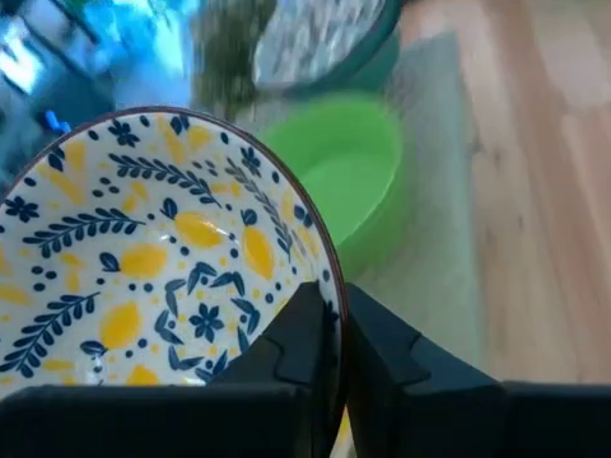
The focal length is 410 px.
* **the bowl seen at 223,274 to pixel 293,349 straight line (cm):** 8
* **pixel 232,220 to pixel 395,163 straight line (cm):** 12
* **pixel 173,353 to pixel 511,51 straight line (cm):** 48
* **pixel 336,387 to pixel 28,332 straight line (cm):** 11
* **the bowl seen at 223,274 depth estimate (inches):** 6
